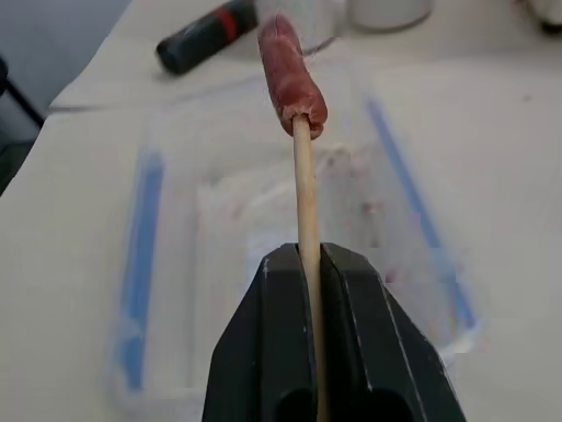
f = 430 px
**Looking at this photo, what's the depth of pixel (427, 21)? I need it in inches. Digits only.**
17

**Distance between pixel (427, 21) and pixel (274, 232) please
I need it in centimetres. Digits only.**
29

